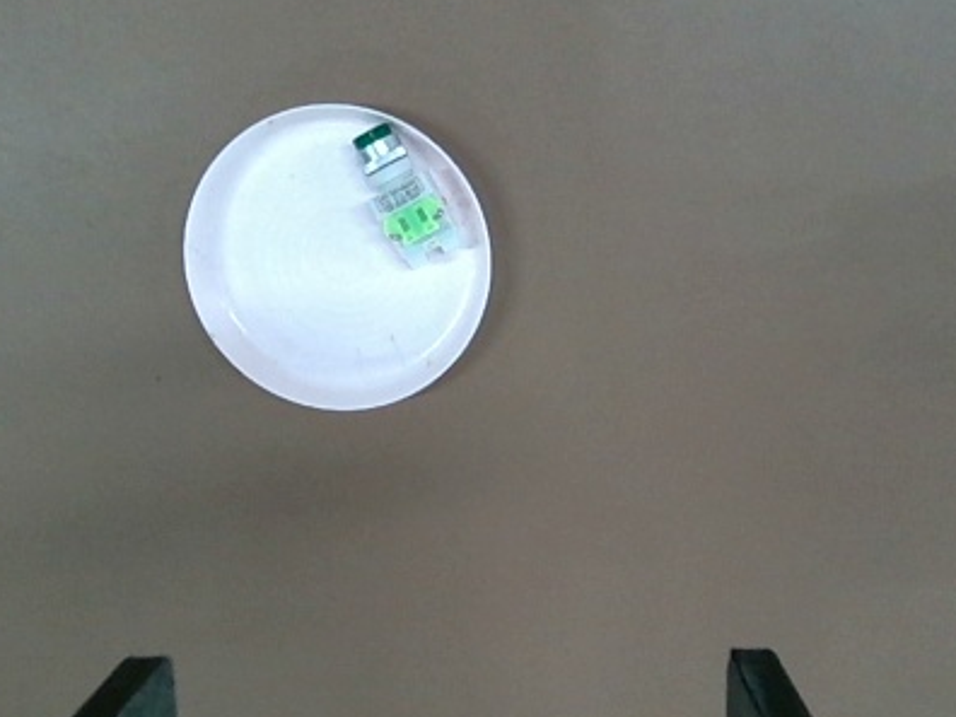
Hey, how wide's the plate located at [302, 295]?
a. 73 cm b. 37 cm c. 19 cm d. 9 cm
c
